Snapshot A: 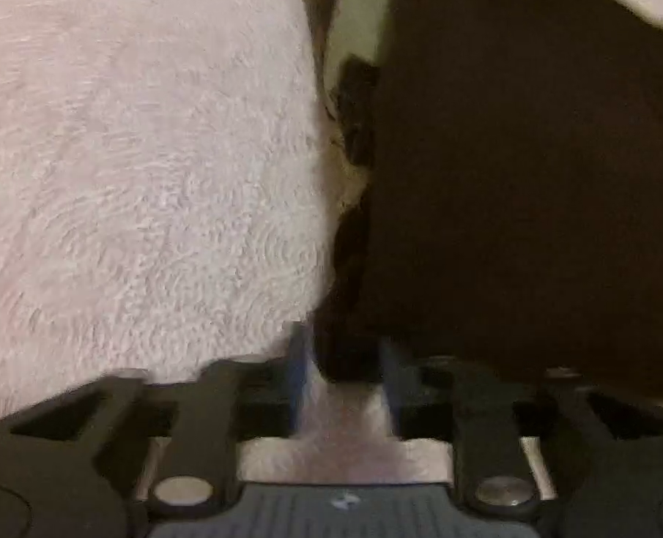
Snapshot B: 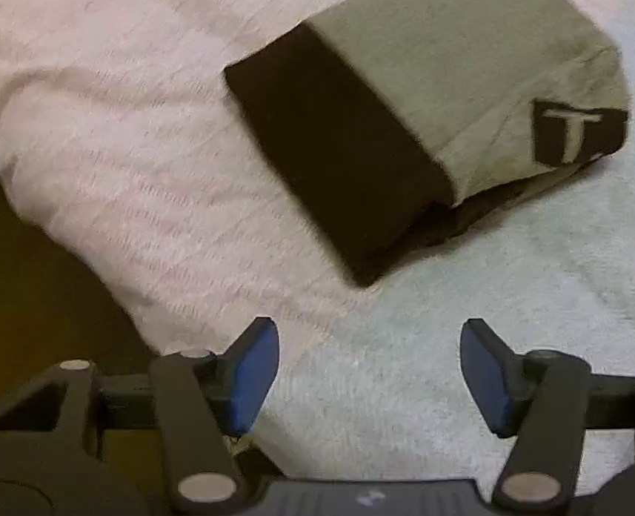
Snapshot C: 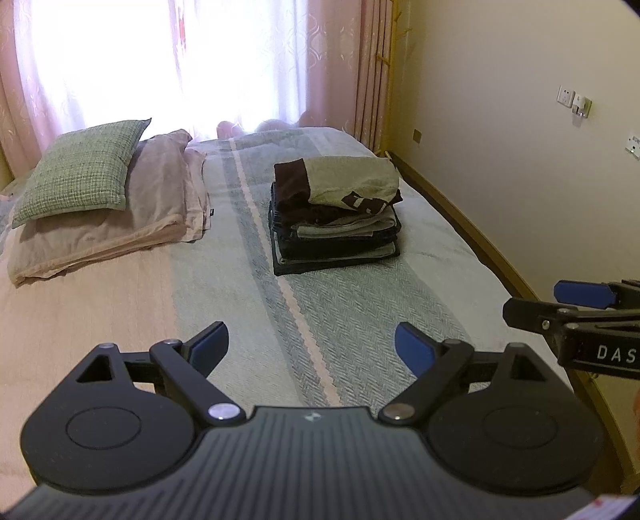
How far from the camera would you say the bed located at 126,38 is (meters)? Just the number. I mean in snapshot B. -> 0.453
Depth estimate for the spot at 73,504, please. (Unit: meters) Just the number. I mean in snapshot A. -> 0.059
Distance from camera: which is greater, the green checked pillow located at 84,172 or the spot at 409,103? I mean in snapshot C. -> spot at 409,103
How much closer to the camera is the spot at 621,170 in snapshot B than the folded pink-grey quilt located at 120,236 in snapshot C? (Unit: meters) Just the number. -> 0.301
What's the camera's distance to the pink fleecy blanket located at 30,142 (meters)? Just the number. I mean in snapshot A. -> 0.151
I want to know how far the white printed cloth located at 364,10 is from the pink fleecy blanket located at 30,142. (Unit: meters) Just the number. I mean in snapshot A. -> 0.143
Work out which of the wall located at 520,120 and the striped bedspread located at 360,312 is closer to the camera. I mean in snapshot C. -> striped bedspread
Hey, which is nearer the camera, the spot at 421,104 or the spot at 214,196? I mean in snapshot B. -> spot at 421,104
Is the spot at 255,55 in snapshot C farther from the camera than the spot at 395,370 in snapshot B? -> Yes
